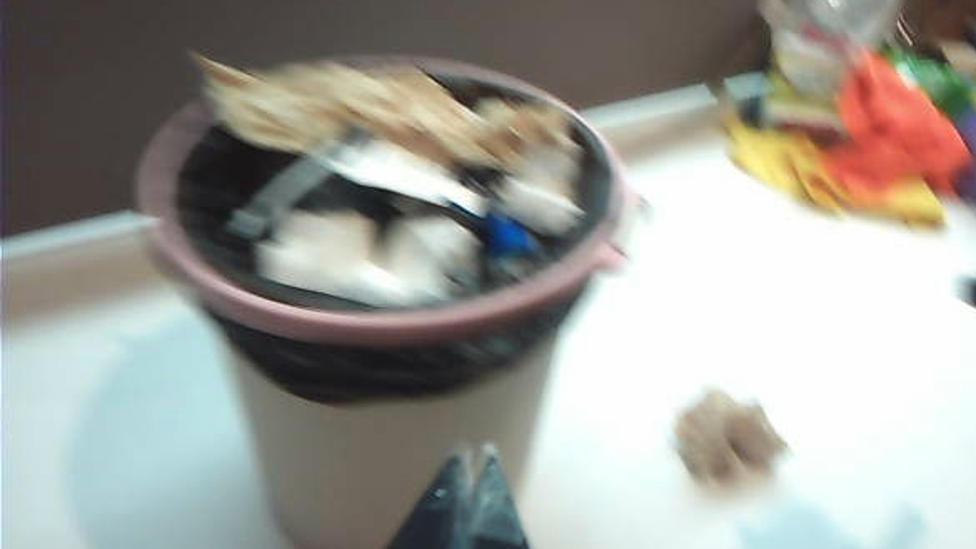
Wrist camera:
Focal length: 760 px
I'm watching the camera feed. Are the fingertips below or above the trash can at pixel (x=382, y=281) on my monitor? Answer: below
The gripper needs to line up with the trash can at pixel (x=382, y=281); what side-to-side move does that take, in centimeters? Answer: left 7.7 centimeters
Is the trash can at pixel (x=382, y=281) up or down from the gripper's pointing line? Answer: down
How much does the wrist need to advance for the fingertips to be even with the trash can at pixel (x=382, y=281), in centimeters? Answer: around 24.7 centimeters
